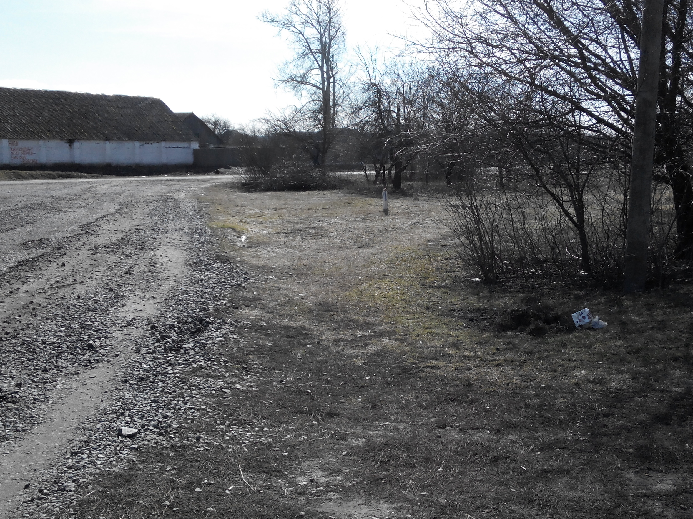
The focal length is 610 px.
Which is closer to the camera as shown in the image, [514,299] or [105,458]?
[105,458]

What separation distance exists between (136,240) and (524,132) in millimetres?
8081

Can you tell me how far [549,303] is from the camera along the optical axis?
7.33 m

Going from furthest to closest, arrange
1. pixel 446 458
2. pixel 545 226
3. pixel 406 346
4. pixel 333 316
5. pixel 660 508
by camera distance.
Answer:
pixel 545 226, pixel 333 316, pixel 406 346, pixel 446 458, pixel 660 508

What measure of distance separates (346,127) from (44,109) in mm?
23263

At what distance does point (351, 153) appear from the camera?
35.7 meters

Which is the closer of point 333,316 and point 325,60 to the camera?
point 333,316

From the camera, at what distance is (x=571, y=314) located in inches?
268

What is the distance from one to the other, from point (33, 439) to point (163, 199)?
19.0 meters

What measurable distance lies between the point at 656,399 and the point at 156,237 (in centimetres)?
1066

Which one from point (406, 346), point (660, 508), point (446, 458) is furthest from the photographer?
point (406, 346)

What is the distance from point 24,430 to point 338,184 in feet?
100

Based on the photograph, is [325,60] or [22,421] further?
[325,60]

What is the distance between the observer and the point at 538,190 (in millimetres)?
8157

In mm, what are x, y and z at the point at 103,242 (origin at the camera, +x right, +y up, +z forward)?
(-4699, 331, 12023)

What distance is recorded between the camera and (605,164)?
7.72 meters

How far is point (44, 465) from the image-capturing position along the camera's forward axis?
369cm

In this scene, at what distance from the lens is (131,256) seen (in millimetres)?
10619

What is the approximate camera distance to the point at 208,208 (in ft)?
64.8

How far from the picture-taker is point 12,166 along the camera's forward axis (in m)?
39.4

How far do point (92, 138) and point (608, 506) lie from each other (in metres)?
46.3

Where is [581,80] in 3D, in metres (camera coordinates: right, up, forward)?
(2.90, 2.22, 7.46)

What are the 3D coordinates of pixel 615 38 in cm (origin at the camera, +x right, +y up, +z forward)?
(337, 277, 755)
